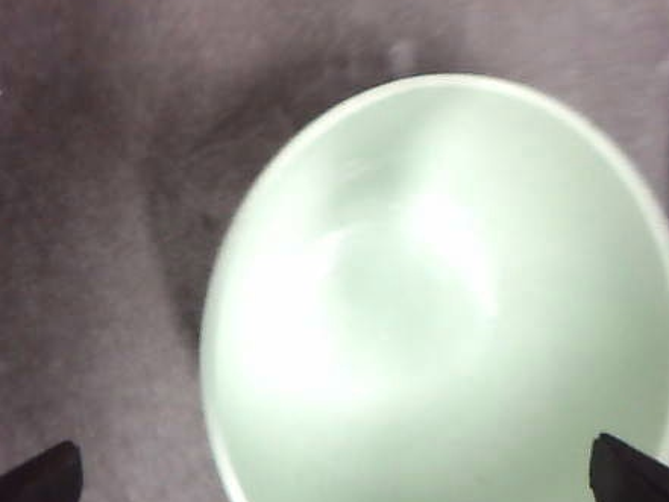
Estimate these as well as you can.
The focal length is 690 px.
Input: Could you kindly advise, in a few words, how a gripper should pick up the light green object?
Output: Pinch its rim gently, keeping it level.
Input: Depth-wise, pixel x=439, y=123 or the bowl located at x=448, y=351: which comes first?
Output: pixel x=439, y=123
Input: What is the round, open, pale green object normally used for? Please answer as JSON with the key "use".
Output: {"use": "holding or serving food"}
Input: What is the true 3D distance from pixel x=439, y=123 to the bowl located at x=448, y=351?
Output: 3.1 inches
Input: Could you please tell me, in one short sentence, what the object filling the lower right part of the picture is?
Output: It is a pale green bowl.
